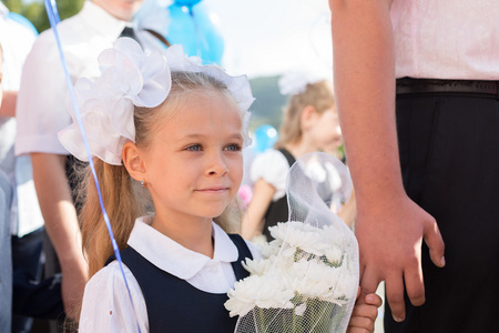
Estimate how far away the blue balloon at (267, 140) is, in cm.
568.4
